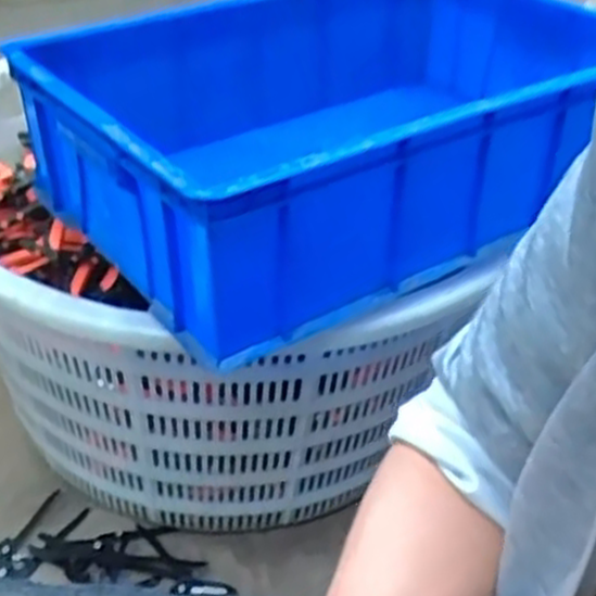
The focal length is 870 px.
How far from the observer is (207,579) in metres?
0.84

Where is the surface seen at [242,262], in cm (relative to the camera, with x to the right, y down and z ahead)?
(-3.5, -2.3, 56.0)

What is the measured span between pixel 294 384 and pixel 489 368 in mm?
377

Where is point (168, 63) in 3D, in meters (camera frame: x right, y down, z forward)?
(-0.118, -0.214, 0.786)

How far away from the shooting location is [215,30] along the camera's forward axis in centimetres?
80.1

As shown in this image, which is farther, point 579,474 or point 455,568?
point 455,568

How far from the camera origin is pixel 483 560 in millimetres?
365

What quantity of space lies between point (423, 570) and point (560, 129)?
0.45m

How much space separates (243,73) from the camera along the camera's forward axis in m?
0.84

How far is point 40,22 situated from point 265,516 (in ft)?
4.97

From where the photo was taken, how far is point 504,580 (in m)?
0.36

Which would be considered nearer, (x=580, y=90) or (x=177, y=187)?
(x=177, y=187)

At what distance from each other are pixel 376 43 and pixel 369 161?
385 mm

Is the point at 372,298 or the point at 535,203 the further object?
the point at 535,203

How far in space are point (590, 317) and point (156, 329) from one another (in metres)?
0.41

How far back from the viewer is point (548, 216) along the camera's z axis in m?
0.34

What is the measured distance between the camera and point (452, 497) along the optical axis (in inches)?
14.55

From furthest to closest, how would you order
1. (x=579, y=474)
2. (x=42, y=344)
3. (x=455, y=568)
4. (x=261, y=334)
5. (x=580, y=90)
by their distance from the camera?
(x=42, y=344), (x=580, y=90), (x=261, y=334), (x=455, y=568), (x=579, y=474)

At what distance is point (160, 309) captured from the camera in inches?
25.14

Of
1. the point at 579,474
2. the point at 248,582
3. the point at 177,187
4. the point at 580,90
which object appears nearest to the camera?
the point at 579,474

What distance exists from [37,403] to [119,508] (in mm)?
142

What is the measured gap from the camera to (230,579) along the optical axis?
0.84 metres

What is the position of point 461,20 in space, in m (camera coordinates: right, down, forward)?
(0.176, -0.299, 0.918)
